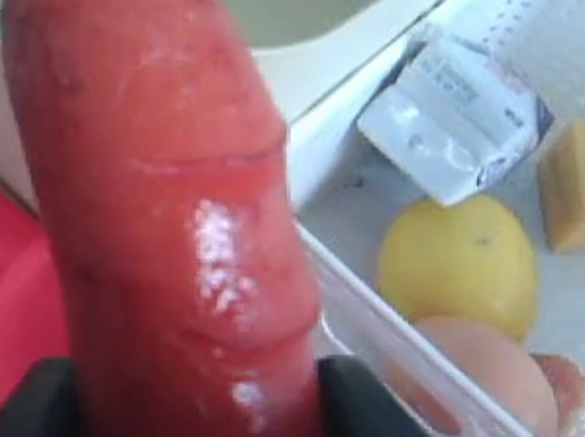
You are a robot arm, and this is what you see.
[INFO] gripper opening for the milk carton: 5.3 cm
[INFO] depth reading for the egg: 30.8 cm
[INFO] the milk carton distance to camera: 33.9 cm
[INFO] farther of the red sausage and the lemon: the lemon
